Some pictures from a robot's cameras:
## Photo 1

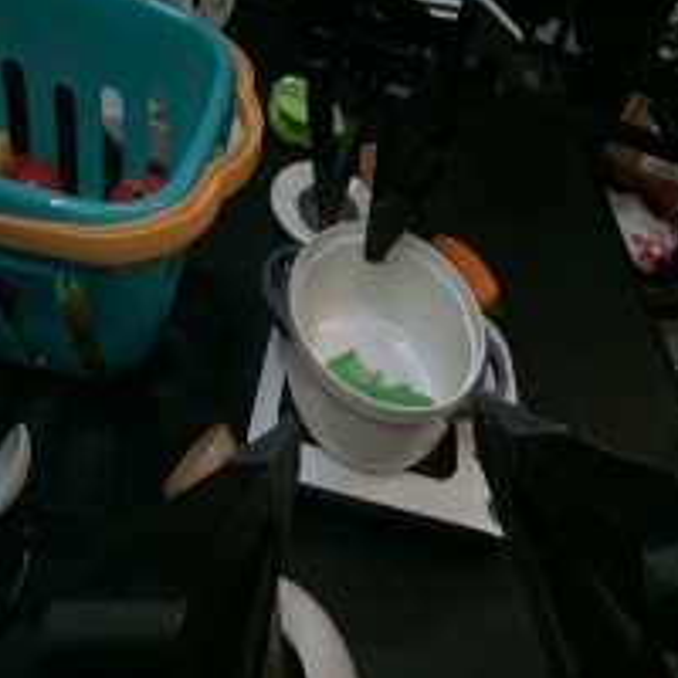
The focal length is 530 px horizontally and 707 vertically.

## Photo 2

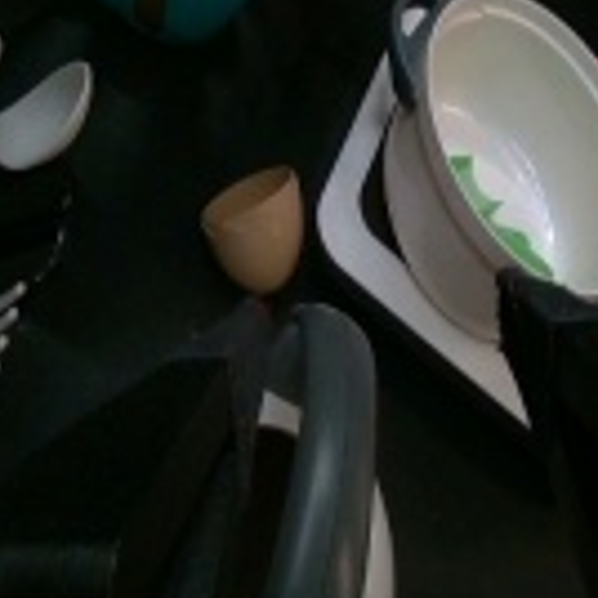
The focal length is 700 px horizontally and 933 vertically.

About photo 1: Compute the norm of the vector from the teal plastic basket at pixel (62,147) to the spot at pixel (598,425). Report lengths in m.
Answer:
About 0.458 m
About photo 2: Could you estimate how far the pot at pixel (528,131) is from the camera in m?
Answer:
About 0.340 m
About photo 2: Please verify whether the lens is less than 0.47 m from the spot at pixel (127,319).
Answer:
Yes
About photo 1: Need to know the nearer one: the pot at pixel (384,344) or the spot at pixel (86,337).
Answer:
The spot at pixel (86,337)
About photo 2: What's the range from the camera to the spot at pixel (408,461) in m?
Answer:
About 0.325 m
